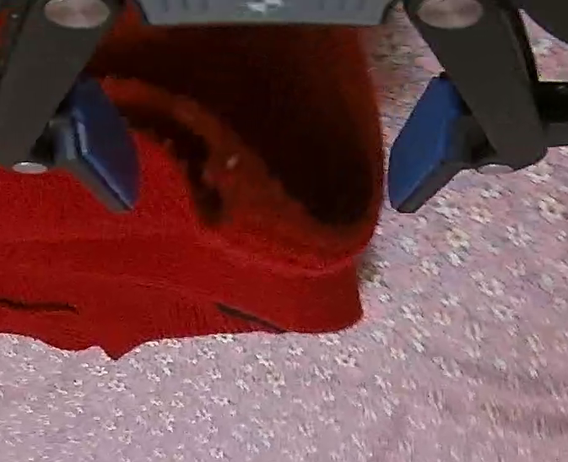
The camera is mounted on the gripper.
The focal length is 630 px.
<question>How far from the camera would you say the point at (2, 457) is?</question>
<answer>0.51 m</answer>
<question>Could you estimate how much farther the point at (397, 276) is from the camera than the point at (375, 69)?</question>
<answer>0.07 m</answer>
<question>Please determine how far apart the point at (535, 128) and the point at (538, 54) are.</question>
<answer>0.14 m</answer>
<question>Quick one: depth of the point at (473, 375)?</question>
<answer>0.34 m</answer>
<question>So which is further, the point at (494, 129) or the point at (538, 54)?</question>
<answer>the point at (538, 54)</answer>
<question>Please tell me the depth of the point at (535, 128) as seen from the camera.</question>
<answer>0.09 m</answer>
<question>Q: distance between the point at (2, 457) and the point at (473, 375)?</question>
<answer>0.42 m</answer>
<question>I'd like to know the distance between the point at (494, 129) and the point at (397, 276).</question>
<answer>0.21 m</answer>
